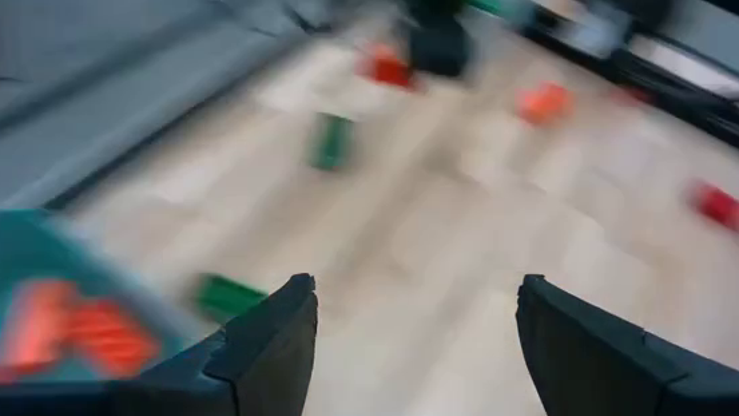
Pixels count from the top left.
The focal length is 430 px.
Prompt: What's the distance from my viewpoint to the orange block seen at (110, 336)? Use a full sentence.
Response: The distance between the lens and the orange block seen at (110, 336) is 33cm.

Prompt: How much do the fingers need to go left or right to get in line with the orange block seen at (110, 336)? Use a full sentence.
Response: To line the gripper up with the orange block seen at (110, 336), it needs to move 22cm to the left.

Prompt: How far ahead of the fingertips is the small green block seen at (229, 298), measured along the gripper's pointing direction? Use a full sentence.
Response: Only counting the approach direction, the small green block seen at (229, 298) is forward of the fingertip plane by 22cm.

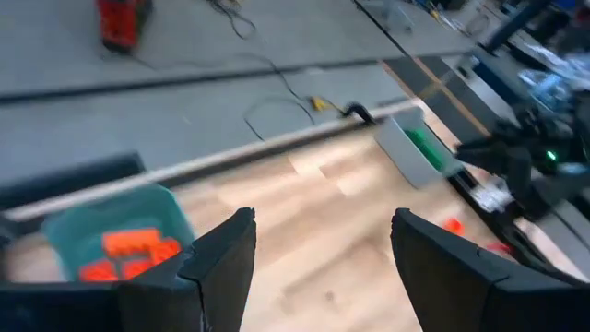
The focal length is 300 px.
Prompt: What's the distance from my viewpoint to the teal bin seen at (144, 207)? Use a full sentence.
Response: The distance between the lens and the teal bin is 43cm.

Prompt: How much do the fingers need to go left or right to get in line with the orange block seen at (99, 271)? Use a full sentence.
Response: To line the gripper up with the orange block seen at (99, 271), it needs to move 26cm to the left.

Prompt: How far ahead of the fingertips is the orange block seen at (99, 271), measured along the gripper's pointing direction? Use a full sentence.
Response: Only counting the approach direction, the orange block seen at (99, 271) is forward of the fingertip plane by 21cm.

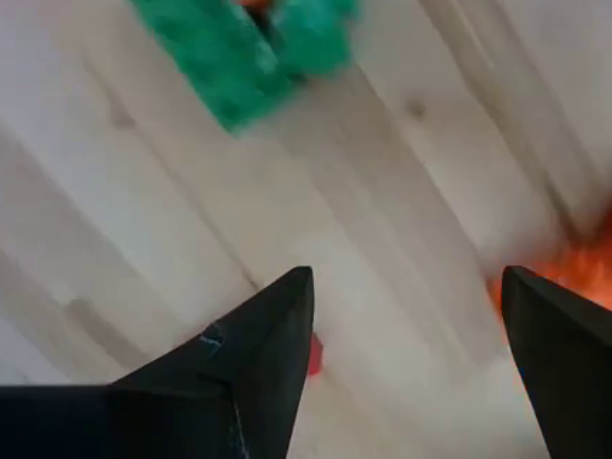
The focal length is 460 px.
Prompt: What's the distance from my viewpoint to the orange block seen at (605, 270)? Use a full sentence.
Response: The distance between the lens and the orange block seen at (605, 270) is 18cm.

Prompt: How much do the fingers need to go left or right to get in line with the orange block seen at (605, 270)? Use a full sentence.
Response: To line the gripper up with the orange block seen at (605, 270), it needs to move 8cm to the right.

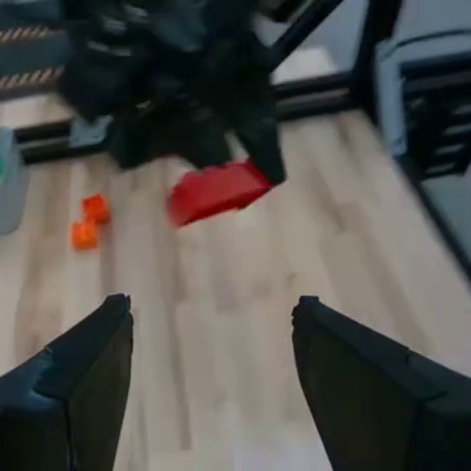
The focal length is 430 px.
Prompt: What's the distance from my viewpoint to the red block seen at (213, 190)? Use a full sentence.
Response: The distance between the lens and the red block seen at (213, 190) is 25cm.

